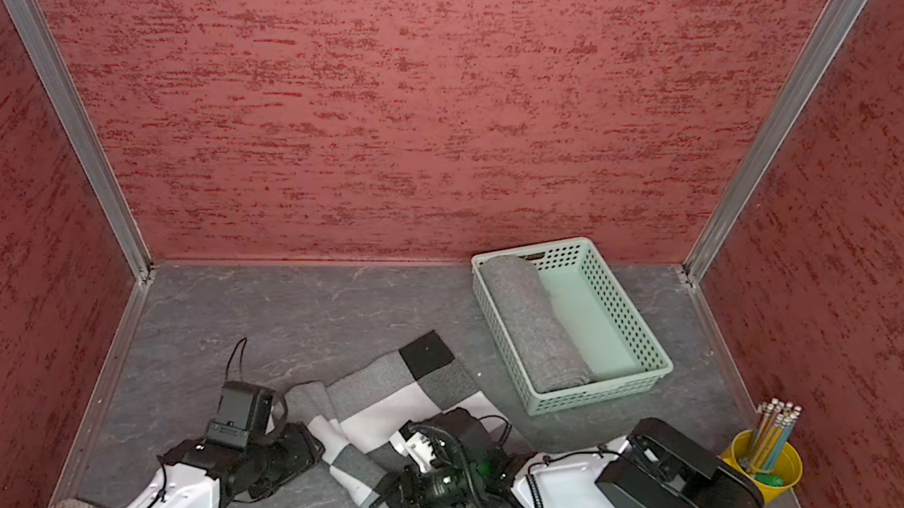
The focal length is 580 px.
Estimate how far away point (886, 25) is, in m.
0.798
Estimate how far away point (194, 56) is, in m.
0.918
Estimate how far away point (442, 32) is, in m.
0.876
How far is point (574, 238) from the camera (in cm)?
118.9
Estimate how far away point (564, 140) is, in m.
1.028
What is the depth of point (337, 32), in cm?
87.7
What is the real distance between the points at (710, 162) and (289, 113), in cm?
77.3
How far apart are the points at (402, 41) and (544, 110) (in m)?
0.269
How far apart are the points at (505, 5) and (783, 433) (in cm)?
72.9
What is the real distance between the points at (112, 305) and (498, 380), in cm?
77.6
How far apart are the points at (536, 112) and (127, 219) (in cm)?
81.4
